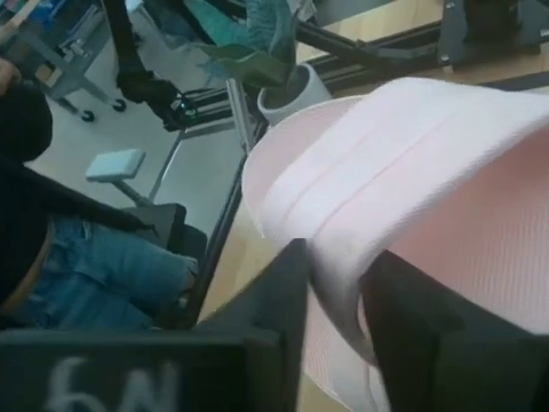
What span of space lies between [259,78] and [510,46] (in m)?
0.305

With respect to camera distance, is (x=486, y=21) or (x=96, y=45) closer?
(x=486, y=21)

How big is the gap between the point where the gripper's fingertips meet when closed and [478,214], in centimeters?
8.0

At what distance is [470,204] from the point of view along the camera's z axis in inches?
5.89

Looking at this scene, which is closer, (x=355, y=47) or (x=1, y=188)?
(x=355, y=47)

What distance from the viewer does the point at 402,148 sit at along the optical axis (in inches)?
4.55

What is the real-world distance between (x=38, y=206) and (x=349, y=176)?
858 millimetres

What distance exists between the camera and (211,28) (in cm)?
50.4

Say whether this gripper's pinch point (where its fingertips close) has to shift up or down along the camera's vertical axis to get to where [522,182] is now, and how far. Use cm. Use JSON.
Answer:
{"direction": "up", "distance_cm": 2.7}

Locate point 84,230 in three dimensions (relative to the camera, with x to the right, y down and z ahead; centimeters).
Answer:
(-42.8, 5.5, 86.4)

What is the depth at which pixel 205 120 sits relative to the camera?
77.8 cm

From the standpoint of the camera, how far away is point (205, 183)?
2.294m

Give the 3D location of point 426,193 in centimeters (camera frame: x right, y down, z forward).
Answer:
(4.0, -0.3, 9.5)

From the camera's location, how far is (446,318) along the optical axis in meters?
0.063

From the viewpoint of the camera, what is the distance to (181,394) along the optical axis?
0.118ft

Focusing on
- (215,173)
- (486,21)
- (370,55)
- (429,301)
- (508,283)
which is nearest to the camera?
(429,301)

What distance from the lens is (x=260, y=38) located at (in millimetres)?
446

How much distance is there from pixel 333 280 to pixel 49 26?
4552 mm

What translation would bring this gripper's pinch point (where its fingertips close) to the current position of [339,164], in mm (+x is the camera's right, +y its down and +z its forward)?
(5, -32, 20)

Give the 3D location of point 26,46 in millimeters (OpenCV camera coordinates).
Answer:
(-2176, -1407, 3383)

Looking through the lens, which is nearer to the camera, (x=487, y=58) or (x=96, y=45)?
(x=487, y=58)

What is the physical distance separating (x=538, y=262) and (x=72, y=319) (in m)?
0.882

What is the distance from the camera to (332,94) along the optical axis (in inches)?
22.87

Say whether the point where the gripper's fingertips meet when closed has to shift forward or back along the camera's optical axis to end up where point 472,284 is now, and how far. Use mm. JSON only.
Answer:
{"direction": "forward", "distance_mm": 37}

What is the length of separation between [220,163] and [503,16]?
1992 millimetres

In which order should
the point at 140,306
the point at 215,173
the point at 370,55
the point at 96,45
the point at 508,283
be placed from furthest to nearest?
1. the point at 96,45
2. the point at 215,173
3. the point at 140,306
4. the point at 370,55
5. the point at 508,283
